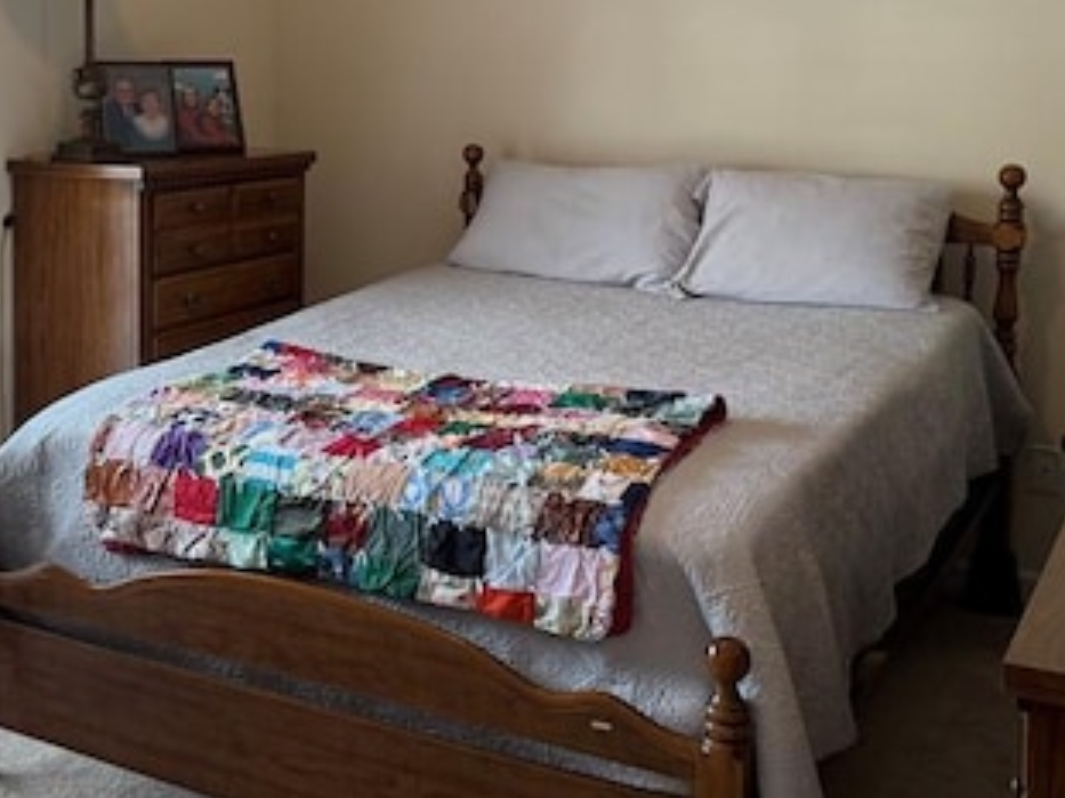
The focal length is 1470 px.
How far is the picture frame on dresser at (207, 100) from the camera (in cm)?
403.1
